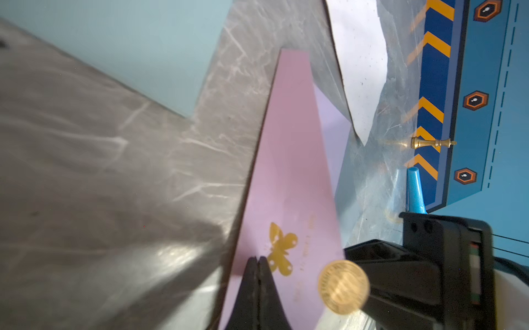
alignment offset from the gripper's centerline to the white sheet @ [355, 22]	Right 10 centimetres; up 12 centimetres
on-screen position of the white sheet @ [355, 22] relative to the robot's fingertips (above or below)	Above
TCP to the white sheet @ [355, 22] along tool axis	16 centimetres
